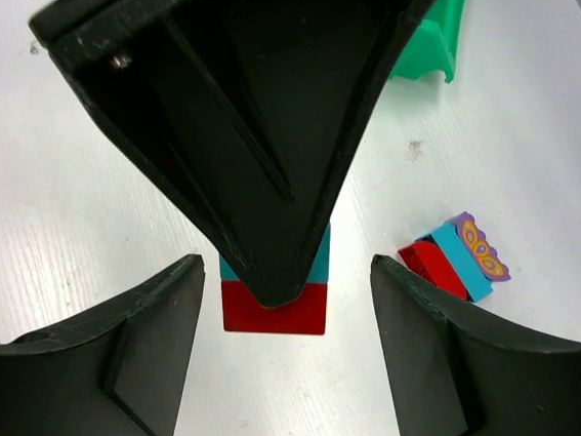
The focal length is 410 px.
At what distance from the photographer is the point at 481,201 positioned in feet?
1.203

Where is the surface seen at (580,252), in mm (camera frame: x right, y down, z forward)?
(263, 32, 367)

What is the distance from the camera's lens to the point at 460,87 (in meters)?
0.394

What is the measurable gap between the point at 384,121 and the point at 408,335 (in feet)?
0.990

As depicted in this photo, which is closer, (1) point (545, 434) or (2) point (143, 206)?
(1) point (545, 434)

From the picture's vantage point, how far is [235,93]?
8.2cm

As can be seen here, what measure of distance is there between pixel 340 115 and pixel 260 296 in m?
0.056

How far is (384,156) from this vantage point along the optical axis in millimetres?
366

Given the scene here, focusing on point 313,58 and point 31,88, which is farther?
point 31,88

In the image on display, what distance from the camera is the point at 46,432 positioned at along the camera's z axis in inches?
2.38

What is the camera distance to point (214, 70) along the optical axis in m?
0.076

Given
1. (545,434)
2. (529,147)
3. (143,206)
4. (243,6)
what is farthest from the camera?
(529,147)

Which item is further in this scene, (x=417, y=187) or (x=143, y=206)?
(x=417, y=187)

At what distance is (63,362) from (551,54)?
51.2 cm

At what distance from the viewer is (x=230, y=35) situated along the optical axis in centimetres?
7.9

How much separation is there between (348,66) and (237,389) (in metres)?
0.278

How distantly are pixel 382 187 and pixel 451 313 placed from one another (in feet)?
0.910

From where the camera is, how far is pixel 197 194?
97 mm

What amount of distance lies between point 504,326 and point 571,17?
1.653 ft

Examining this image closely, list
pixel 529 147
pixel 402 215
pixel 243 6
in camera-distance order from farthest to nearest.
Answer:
pixel 529 147, pixel 402 215, pixel 243 6

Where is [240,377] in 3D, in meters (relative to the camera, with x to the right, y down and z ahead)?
(-0.038, 0.120, 0.306)

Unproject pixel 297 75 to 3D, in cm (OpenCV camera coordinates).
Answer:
(0.1, -2.9, 8.2)

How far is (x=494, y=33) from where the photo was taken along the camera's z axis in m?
0.417
